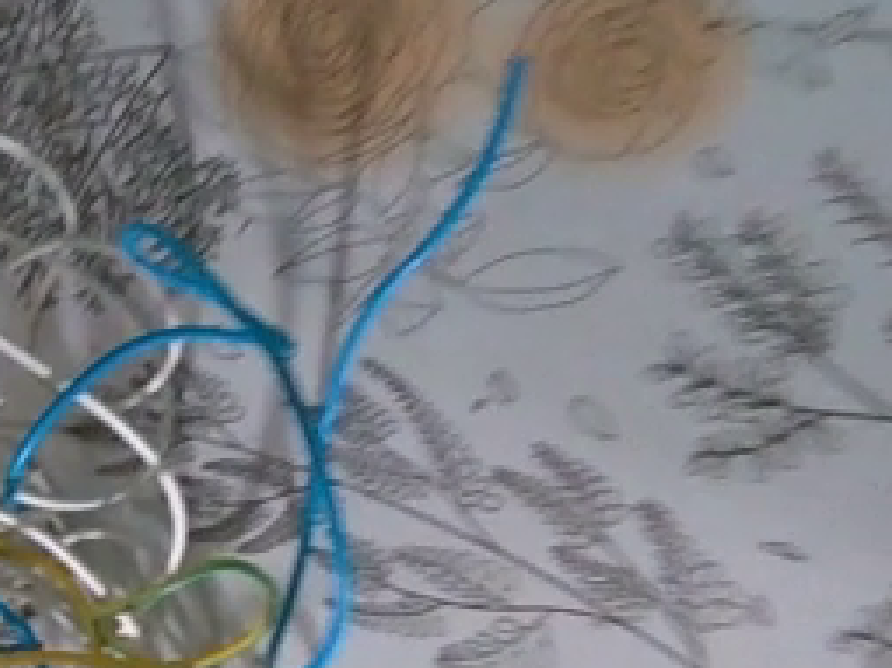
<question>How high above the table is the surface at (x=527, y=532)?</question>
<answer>0.0 cm</answer>
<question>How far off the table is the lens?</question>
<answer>18.4 cm</answer>
